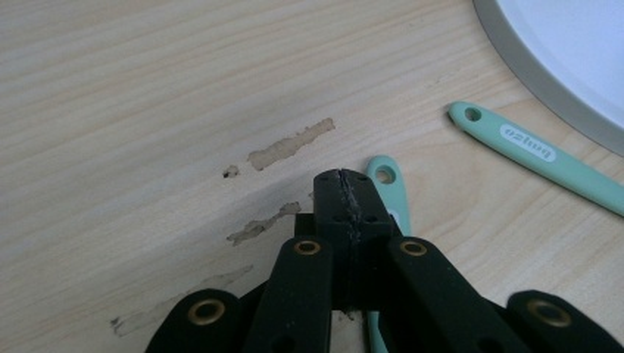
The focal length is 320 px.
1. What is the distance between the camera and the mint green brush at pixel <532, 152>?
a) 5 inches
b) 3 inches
a
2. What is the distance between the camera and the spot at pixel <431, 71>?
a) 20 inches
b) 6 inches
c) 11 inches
b
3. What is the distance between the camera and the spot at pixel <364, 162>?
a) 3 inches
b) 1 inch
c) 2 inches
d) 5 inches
d
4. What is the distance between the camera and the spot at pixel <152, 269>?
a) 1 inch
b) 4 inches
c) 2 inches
b
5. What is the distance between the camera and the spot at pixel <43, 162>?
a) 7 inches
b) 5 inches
b
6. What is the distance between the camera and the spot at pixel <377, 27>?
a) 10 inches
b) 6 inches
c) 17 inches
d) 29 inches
b
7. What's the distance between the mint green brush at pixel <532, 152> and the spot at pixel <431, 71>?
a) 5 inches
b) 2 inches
b
